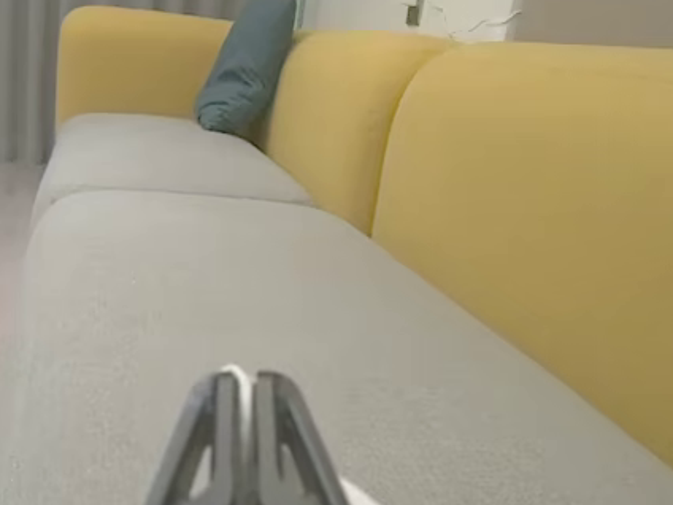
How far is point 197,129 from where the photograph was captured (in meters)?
2.200

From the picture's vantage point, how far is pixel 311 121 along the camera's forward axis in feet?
6.111

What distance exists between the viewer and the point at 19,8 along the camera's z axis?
125.36 inches

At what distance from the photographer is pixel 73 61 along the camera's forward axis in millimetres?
2473

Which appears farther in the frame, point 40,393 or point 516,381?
point 516,381

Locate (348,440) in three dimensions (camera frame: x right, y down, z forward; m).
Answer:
(0.008, 0.135, 0.548)

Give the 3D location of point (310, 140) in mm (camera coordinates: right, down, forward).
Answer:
(-65, -257, 1844)

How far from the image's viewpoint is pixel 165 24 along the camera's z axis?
2492 mm

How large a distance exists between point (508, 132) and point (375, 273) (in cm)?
25.2

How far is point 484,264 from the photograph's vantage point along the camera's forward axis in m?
1.071

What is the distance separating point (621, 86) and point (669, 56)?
0.228 feet

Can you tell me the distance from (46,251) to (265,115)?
1346 millimetres

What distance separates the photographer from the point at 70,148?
1.786 m

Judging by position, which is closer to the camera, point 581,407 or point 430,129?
point 581,407

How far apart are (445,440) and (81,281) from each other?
0.466 meters

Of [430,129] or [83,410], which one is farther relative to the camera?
[430,129]

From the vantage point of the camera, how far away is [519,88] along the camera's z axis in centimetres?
107.2

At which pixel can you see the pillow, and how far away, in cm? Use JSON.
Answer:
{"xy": [249, 61], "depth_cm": 220.3}
